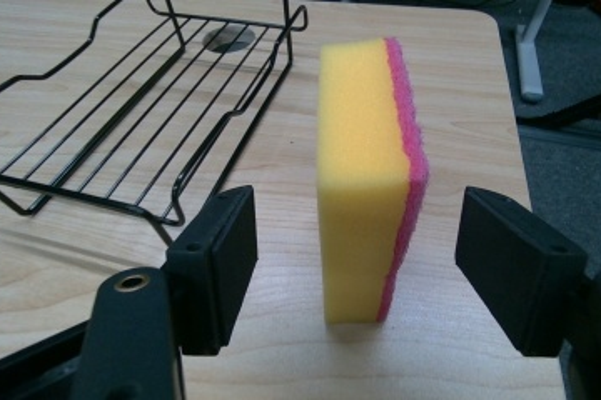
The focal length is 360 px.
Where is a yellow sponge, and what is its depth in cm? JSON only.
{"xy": [363, 179], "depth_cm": 9.4}
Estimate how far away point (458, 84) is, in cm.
29.2
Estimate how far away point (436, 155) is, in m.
0.244
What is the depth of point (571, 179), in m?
1.024
